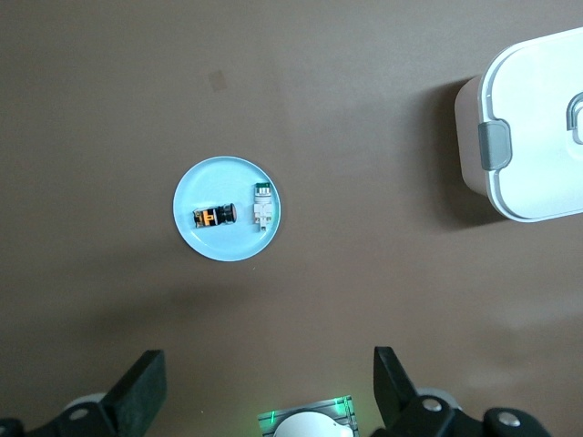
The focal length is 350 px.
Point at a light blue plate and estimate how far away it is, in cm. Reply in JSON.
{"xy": [212, 248], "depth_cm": 63.6}
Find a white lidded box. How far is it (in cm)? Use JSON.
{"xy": [536, 119], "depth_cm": 45.6}
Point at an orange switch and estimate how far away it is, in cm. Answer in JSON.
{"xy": [213, 218], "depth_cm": 61.3}
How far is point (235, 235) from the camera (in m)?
0.633
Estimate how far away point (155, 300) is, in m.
0.658
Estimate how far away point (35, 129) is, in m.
0.586
